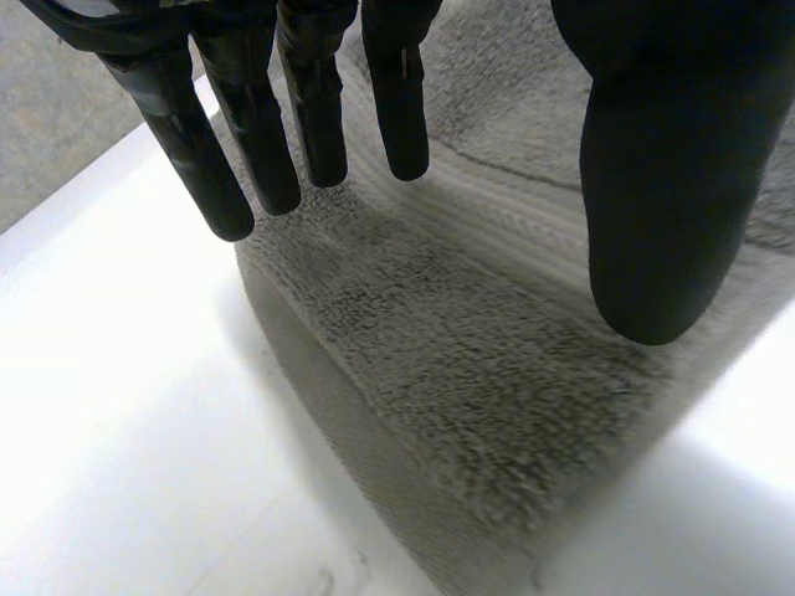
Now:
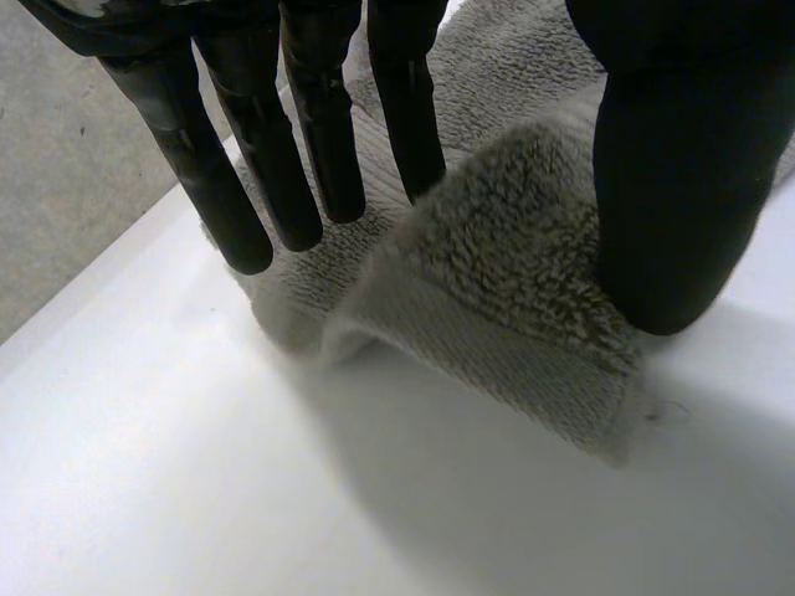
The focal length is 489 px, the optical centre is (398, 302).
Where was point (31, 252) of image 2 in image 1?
[1, 166]
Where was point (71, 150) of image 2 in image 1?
[47, 59]
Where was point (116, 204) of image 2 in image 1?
[94, 123]
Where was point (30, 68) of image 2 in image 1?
out of view
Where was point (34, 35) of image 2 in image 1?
out of view
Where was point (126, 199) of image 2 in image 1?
[105, 119]
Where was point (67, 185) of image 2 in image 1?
[42, 97]
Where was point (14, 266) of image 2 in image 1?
out of view
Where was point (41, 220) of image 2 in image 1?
[13, 132]
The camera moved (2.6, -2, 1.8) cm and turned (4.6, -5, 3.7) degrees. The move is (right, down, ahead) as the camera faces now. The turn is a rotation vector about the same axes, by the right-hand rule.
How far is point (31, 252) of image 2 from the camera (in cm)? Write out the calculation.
Match in image 1: (1, 166)
Lens distortion: small
With the camera's turn undone = (1, 166) rotated by (-4.6, 5, -3.7) degrees = (67, 237)
Disparity in x = 67 - 31 = 36 px
Pixels from centre = 67 - 398 = -331 px
Depth = (focal length · move right - pixels from centre · move ahead) / disparity = (489 · 2.6 - (-331) · 1.8) / 36 = (1271.4 - (-595.8)) / 36 = 1867.2 / 36 = 51.9 cm
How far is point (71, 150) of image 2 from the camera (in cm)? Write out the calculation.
Match in image 1: (47, 59)
Lens distortion: small
With the camera's turn undone = (47, 59) rotated by (-4.6, 5, -3.7) degrees = (106, 137)
Disparity in x = 106 - 71 = 35 px
Pixels from centre = 106 - 398 = -292 px
Depth = (focal length · move right - pixels from centre · move ahead) / disparity = (489 · 2.6 - (-292) · 1.8) / 35 = (1271.4 - (-525.6)) / 35 = 1797 / 35 = 51.3 cm
